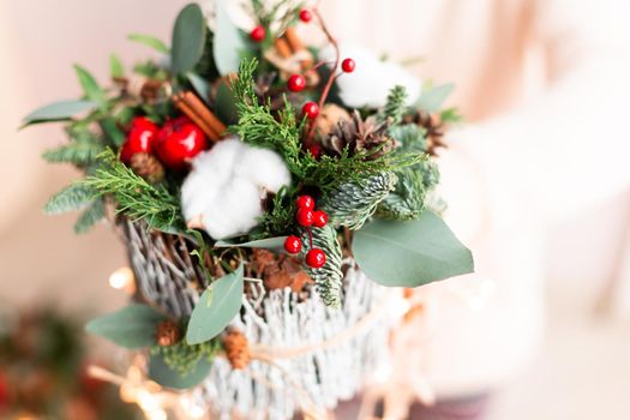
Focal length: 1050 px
Operator: please estimate depth for the red apple ornament at [179, 142]
[A] 685mm
[B] 430mm
Robot: A
Operator: What is the depth value of the bundle of cinnamon sticks at [199, 114]?
[A] 219mm
[B] 392mm
[C] 700mm
[D] 1253mm
Robot: C
Operator: depth from camera for the pine cone at [360, 136]
[A] 647mm
[B] 357mm
Robot: A
Operator: Report the point-to-point distance between the small brown pine cone at [237, 349] and the red apple ornament at [179, 142].
[A] 97mm
[B] 148mm
Robot: B
Operator: How far is the spot at [282, 138] located from the pine cone at [360, 136]?
[A] 48mm
[B] 12mm
[C] 24mm
[D] 97mm
Robot: A
